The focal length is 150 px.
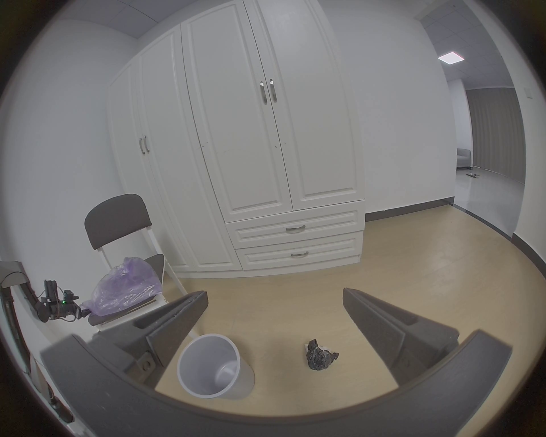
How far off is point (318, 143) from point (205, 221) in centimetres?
76.1

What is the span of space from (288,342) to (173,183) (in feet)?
3.41

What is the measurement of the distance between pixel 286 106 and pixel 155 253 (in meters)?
1.38

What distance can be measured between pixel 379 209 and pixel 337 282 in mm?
950

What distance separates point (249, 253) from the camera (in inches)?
36.12

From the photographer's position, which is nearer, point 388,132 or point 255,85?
point 255,85

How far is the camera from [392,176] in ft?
3.71

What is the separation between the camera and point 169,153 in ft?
2.28

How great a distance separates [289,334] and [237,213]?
0.67 meters

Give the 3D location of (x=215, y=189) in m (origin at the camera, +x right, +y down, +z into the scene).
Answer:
(-0.312, -0.157, 0.767)

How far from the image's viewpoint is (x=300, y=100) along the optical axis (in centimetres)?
55.7

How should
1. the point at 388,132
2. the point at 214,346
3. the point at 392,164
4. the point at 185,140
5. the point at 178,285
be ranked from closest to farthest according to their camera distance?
the point at 214,346 → the point at 185,140 → the point at 178,285 → the point at 388,132 → the point at 392,164

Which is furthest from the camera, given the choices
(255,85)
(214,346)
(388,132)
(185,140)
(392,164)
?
(392,164)

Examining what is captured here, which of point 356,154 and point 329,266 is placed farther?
point 329,266

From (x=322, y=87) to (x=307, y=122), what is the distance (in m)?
0.19

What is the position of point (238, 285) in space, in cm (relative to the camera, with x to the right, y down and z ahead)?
(-24.2, 46.5, 96.1)

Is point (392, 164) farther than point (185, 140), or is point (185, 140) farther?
point (392, 164)

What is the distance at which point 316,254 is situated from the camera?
0.88m

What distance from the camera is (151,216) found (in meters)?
0.88

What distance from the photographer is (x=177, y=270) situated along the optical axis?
1082 millimetres

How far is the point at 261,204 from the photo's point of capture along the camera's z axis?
30.79 inches

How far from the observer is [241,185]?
29.48 inches

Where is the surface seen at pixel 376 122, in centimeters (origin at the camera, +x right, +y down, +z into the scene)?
(89.6, -82.9, 97.3)
